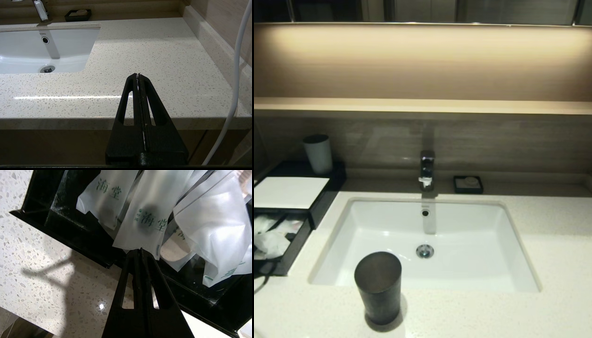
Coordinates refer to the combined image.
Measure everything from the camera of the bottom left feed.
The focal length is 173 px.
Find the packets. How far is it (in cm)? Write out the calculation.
Position in the image: (148, 217)
Opposite edges: (132, 198), (170, 213)
Size in pixels = √((170 − 132)² + (213 − 198)²) = 41 px
Actual size ≈ 3.1 cm
Distance = focal length × actual size ÷ size in pixels = 173 × 3.1 ÷ 41 = 13.1 cm
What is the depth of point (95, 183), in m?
0.134
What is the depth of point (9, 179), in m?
0.165
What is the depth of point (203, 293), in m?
0.179
